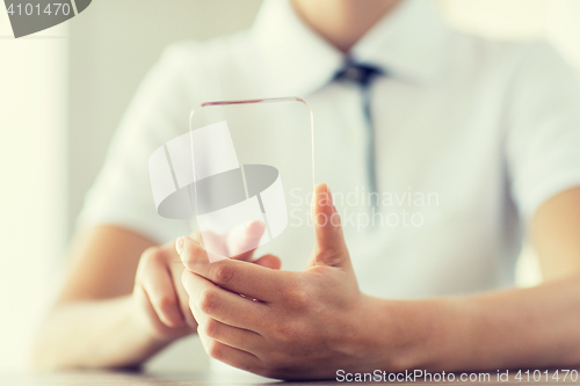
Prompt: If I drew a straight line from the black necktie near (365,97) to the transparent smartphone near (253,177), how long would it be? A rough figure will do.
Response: ~0.24 metres

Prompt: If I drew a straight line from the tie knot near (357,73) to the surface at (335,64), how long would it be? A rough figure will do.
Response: ~0.02 metres

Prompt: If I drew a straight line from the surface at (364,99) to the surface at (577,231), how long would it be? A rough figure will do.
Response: ~0.22 metres

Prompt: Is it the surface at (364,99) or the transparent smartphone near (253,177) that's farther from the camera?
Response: the surface at (364,99)

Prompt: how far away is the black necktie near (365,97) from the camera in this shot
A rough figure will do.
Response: ~0.63 metres

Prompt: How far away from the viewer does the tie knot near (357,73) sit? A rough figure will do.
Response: ~0.62 metres

